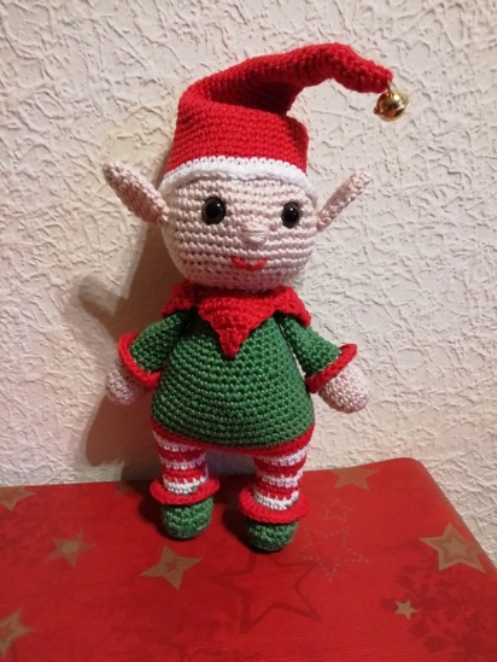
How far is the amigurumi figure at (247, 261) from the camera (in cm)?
27.2
